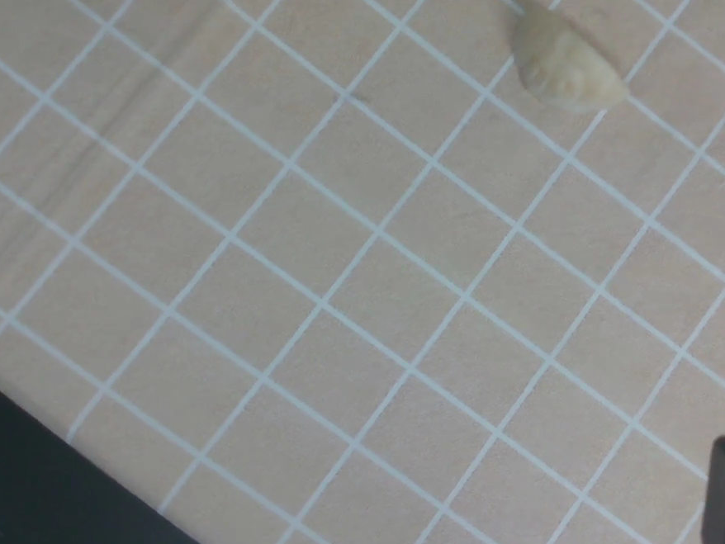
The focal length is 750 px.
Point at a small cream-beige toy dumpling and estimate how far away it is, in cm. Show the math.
Pixel: (570, 77)
Endpoints: (531, 93), (583, 39)
Size in pixels = √((583 - 531)² + (93 - 39)²) = 75 px
True size ≈ 3.6 cm
Depth = focal length · true size / size in pixels = 750 · 3.6 / 75 = 36.0 cm
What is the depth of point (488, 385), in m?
0.333
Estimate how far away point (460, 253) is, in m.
0.335
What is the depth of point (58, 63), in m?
0.321
